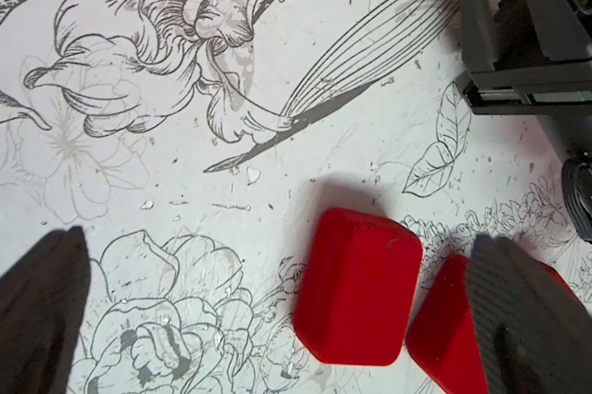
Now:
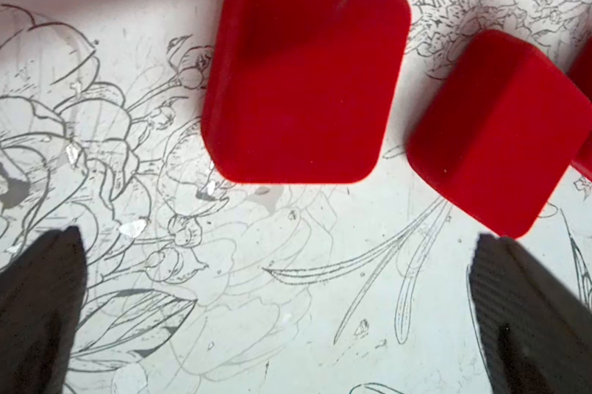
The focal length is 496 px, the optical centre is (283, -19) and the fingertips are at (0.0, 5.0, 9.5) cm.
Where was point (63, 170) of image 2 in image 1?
[210, 351]
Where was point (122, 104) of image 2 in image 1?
[250, 303]
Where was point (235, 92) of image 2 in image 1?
[320, 292]
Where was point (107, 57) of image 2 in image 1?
[247, 271]
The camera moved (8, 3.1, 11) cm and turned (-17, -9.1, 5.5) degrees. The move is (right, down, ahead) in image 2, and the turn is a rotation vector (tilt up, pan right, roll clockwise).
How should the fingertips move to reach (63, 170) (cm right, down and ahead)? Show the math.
Same point in image 1: (210, 351)
Lens distortion: small
With the camera's turn undone = (210, 351) rotated by (17, 9.1, -5.5) degrees = (318, 158)
Shift in x = 318 − 63 = 255 px
Pixels from centre = 318 − 283 = 35 px
Depth = (focal length × move right − pixels from centre × move ahead) / shift = (496 × 8 − 35 × 11) / 255 = (3968 − 385) / 255 = 3583 / 255 = 14.1 cm
Right of the camera ≈ -6.2 cm
Down from the camera ≈ 5.0 cm
Offset = (right, down, depth) − fingertips = (-6.2, 5.0, 14.1) − (0.0, 5.0, 9.5) = (-6.2, 0.0, 4.6) cm
Would closing now pinch that exact spot? no
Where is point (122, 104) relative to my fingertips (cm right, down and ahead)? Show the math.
Same point in image 1: (250, 303)
Lens distortion: small
With the camera's turn undone = (250, 303) rotated by (17, 9.1, -5.5) degrees = (349, 122)
Shift in x = 349 − 122 = 227 px
Pixels from centre = 349 − 283 = 66 px
Depth = (focal length × move right − pixels from centre × move ahead) / shift = (496 × 8 − 66 × 11) / 227 = (3968 − 726) / 227 = 3242 / 227 = 14.3 cm
Right of the camera ≈ -4.6 cm
Down from the camera ≈ 3.3 cm
Offset = (right, down, depth) − fingertips = (-4.6, 3.3, 14.3) − (0.0, 5.0, 9.5) = (-4.6, -1.7, 4.8) cm
Would closing now pinch that exact spot? no
